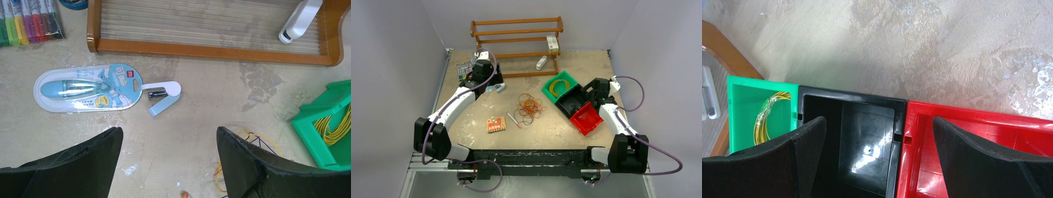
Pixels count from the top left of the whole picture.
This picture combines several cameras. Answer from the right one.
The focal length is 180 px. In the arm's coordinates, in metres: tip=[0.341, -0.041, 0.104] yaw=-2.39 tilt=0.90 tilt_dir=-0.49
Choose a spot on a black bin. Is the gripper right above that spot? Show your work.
Black bin: pixel (867, 144)
Spot straight below the gripper: (906, 109)
Gap right in the picture ≈ -0.058 m
Gap up in the picture ≈ -0.054 m
Picture right, in the arm's axes = (cos(yaw), sin(yaw)) = (cos(-2.39), sin(-2.39)) = (-0.731, -0.683)
Picture up, in the arm's axes = (-sin(yaw), cos(yaw)) = (0.683, -0.731)
Move = gap right × picture right + gap up × picture up = -0.058 × (-0.731, -0.683) + (-0.054) × (0.683, -0.731) = (0.006, 0.079) m
Target = tip + move = (0.341, -0.041) + (0.006, 0.079) = (0.347, 0.038) m
Distance to move = √(0.006² + 0.079²) = 0.079 m
Lined up (within 0.02 m)? 0.079 ≥ 0.02, so no
